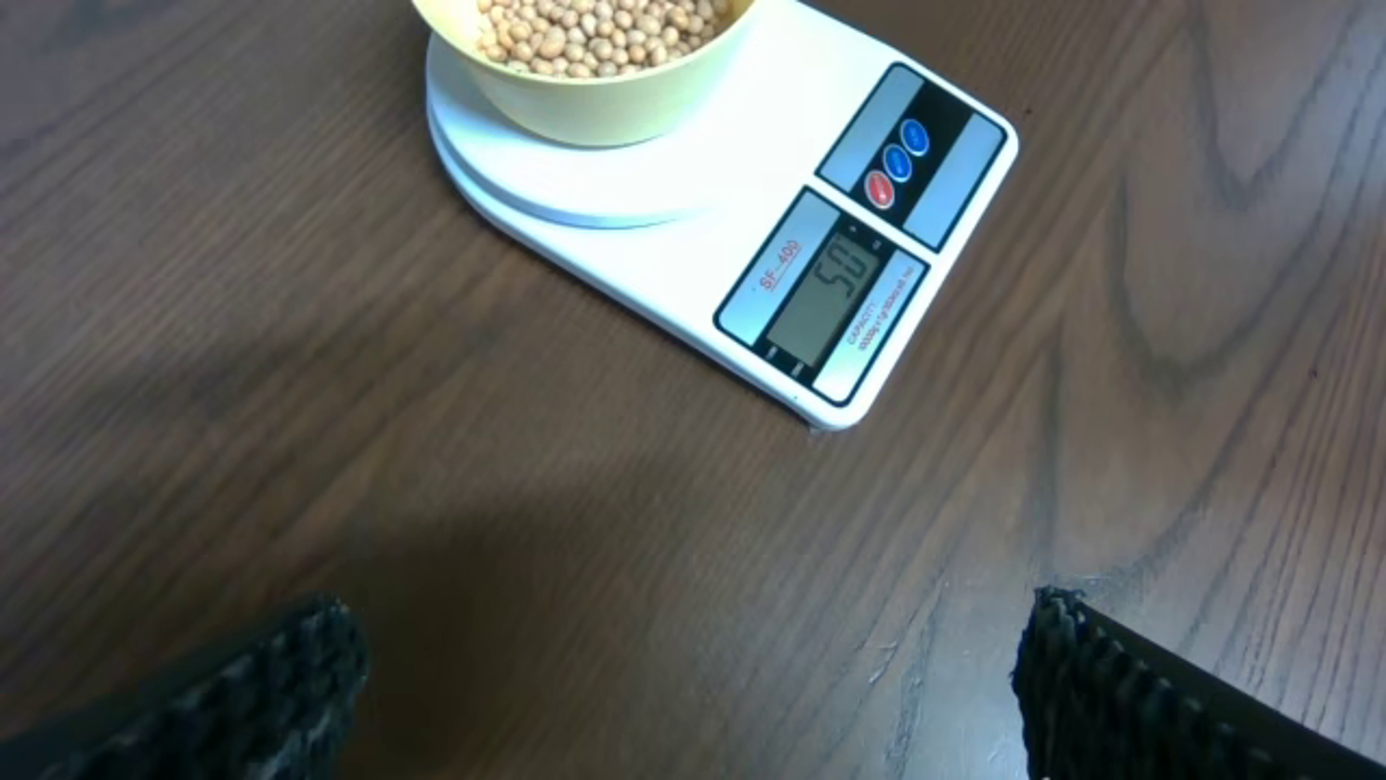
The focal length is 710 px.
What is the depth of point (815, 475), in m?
0.24
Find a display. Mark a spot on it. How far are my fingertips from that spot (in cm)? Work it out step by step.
Where the fingertips would meet: pixel (689, 640), depth ~ 9.5 cm
Display: pixel (834, 284), depth ~ 25.1 cm
Forward = object depth - fingertip depth = 25.1 - 9.5 = 15.6 cm
Right of the fingertips ~ 5.0 cm
Down from the fingertips ~ -7.2 cm
Total distance = sqrt(forward**2 + right**2 + down**2) = sqrt(15.6**2 + 5.0**2 + (-7.2)**2) = 17.9 cm
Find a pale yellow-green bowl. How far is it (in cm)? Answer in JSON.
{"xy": [590, 111], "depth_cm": 21.6}
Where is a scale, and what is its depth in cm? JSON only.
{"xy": [772, 226], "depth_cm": 25.4}
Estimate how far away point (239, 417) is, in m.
0.25
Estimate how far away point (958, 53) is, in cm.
31.3
